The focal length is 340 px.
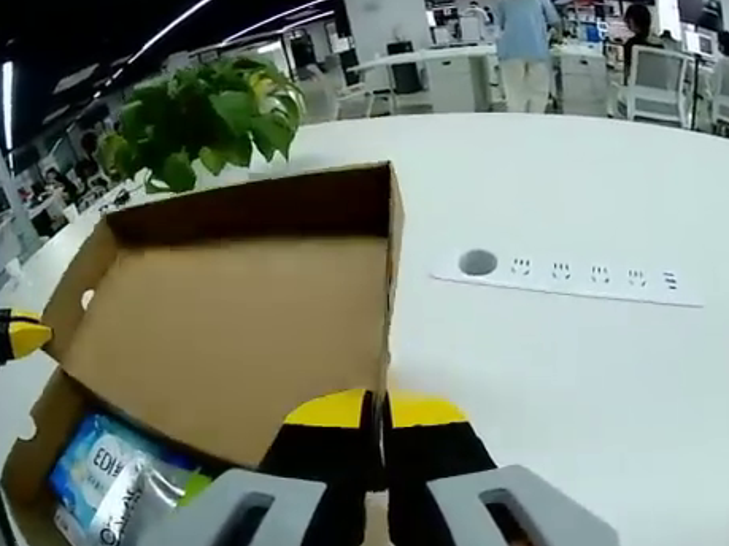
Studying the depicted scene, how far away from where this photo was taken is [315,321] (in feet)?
0.562

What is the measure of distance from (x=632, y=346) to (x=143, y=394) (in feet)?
1.171

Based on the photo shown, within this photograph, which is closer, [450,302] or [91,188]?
[450,302]

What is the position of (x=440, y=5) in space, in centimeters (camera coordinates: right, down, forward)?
(127.5, -450.1, 422.5)

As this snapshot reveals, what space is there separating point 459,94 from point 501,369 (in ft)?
9.523

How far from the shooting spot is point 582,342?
0.739 ft

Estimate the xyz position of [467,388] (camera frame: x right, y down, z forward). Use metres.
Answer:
(0.075, 0.086, 0.228)

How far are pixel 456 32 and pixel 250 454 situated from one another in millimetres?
5536

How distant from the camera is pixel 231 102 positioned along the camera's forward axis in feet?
1.319

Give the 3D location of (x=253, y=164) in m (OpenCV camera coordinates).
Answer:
(-0.288, -0.275, 0.795)

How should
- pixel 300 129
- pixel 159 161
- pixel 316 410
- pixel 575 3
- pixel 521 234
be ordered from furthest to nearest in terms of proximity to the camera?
1. pixel 575 3
2. pixel 300 129
3. pixel 159 161
4. pixel 521 234
5. pixel 316 410

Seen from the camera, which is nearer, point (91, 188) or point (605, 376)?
point (605, 376)

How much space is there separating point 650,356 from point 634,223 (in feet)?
0.655

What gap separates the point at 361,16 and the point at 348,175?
554.8 centimetres

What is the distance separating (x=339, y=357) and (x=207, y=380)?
78 millimetres

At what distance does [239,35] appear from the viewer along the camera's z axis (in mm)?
4421

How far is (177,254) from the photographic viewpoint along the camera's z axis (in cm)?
23.6

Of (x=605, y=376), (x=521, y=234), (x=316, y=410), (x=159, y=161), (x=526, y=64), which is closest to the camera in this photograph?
(x=316, y=410)

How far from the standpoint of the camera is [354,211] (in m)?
0.197

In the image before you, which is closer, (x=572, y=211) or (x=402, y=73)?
(x=572, y=211)

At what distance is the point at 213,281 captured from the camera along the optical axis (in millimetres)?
207

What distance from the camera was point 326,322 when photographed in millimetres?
169

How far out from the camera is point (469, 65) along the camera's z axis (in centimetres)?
232.4
